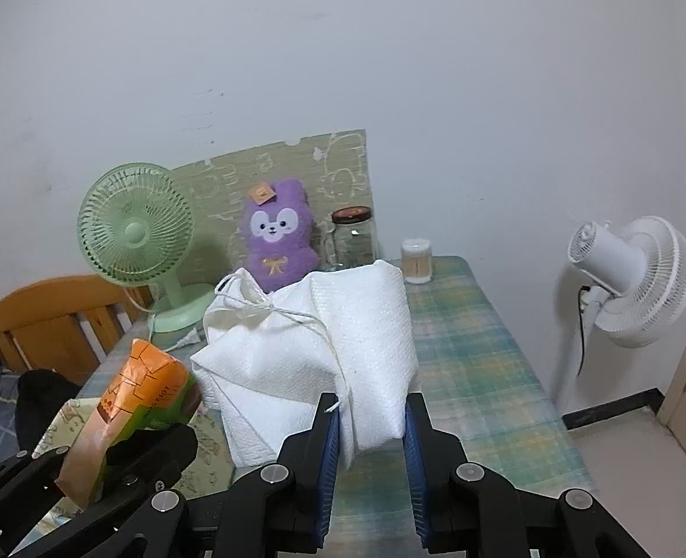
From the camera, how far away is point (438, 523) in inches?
2.38

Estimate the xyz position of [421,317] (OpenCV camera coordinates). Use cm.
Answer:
(11.8, 5.8, 53.1)

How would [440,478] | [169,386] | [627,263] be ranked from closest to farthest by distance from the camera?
[440,478], [169,386], [627,263]

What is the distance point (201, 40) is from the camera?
558mm

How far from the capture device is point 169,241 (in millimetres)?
551

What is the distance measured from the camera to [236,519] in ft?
0.190

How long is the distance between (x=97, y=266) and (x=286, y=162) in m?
0.400

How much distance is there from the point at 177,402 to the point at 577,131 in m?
0.832

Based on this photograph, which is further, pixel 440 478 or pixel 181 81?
pixel 181 81

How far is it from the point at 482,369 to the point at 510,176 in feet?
1.481

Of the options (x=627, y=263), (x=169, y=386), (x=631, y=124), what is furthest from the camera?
(x=631, y=124)

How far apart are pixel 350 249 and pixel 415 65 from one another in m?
0.379

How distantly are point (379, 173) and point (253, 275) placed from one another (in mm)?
308

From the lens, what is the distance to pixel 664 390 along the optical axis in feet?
2.962

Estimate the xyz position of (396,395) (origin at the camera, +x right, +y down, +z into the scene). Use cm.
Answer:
(1.6, 3.6, 10.7)

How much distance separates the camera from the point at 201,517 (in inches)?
2.49

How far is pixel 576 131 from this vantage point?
1.988ft

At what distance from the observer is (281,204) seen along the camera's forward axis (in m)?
0.654

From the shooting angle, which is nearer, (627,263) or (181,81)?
(627,263)

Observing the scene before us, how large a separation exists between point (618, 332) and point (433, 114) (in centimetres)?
55.7

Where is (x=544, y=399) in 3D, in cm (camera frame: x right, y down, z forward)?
(22.2, 13.0, 33.4)

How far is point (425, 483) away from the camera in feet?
0.233

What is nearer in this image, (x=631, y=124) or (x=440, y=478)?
(x=440, y=478)
